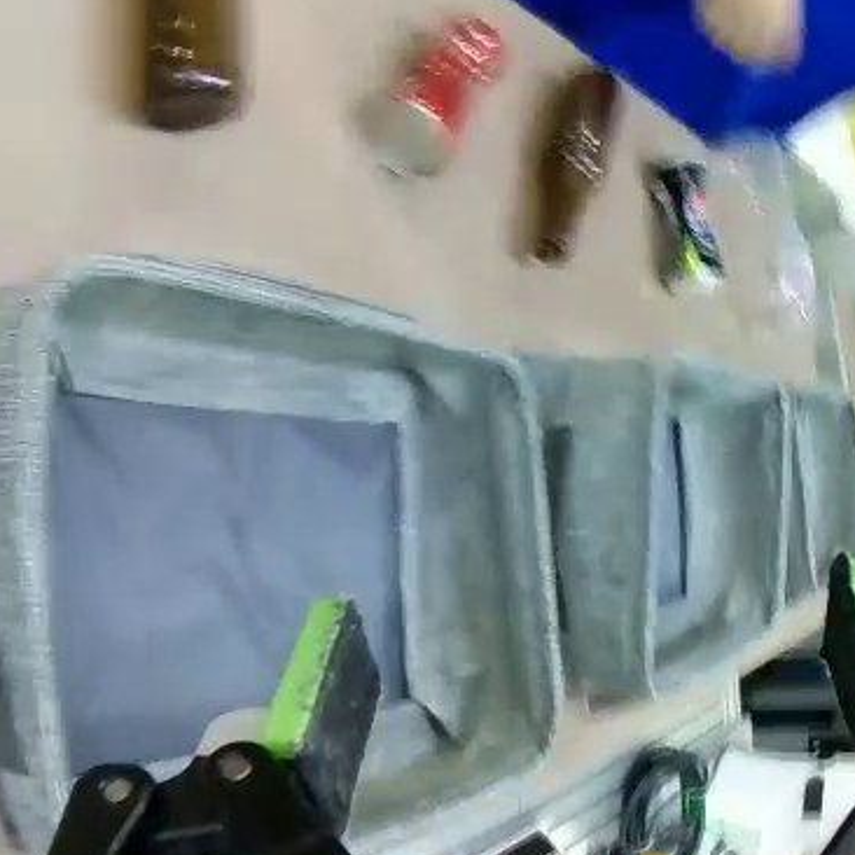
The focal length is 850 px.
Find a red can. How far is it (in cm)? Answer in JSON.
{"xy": [428, 108], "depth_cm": 47.6}
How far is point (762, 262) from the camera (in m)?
1.062
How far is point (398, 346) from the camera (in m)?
0.417
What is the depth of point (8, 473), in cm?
22.4
